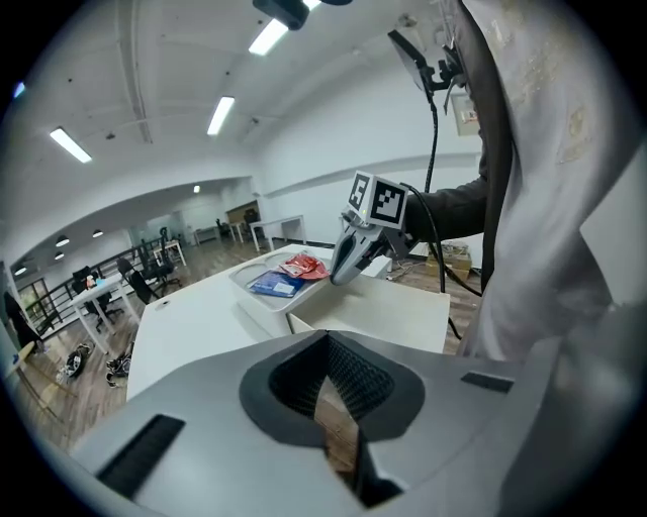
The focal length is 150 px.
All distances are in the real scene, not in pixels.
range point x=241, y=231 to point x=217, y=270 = 8.7 feet
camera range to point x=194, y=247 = 15.7 feet
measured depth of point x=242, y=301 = 1.0 feet
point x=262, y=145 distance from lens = 11.2 feet
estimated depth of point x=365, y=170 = 7.1 feet
